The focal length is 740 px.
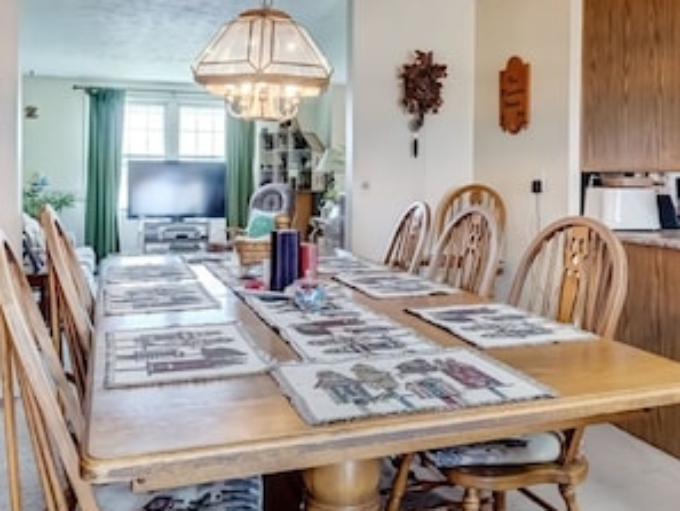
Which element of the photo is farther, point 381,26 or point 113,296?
point 381,26

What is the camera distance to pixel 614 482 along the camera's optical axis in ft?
8.90

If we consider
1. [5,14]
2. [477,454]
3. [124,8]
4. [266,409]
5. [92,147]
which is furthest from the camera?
[92,147]

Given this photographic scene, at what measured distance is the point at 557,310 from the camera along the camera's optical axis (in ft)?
7.30

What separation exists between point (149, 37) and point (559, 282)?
4.64 m

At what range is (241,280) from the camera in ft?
8.97

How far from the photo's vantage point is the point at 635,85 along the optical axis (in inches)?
129

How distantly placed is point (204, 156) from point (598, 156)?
6.42 metres

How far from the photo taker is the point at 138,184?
8.76m

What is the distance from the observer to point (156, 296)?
2.44m

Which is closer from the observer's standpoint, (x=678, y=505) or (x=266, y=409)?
(x=266, y=409)

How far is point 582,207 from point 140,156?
6507 millimetres

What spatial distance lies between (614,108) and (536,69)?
0.62 metres

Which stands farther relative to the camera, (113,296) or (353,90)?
(353,90)

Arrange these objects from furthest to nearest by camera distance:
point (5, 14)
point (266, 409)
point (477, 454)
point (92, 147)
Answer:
point (92, 147), point (5, 14), point (477, 454), point (266, 409)

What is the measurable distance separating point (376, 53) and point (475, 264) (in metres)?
1.95

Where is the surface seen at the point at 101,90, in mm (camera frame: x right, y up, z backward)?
(-2733, 1920, -8605)

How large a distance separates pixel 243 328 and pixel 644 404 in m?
0.99

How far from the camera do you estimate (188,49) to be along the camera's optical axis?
640 centimetres

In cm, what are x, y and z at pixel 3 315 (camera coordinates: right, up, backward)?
(-55, -9, -126)

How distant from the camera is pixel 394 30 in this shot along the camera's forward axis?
4385 mm

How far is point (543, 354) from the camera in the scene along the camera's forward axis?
170cm

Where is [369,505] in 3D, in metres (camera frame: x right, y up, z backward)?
(0.07, -0.55, -1.70)
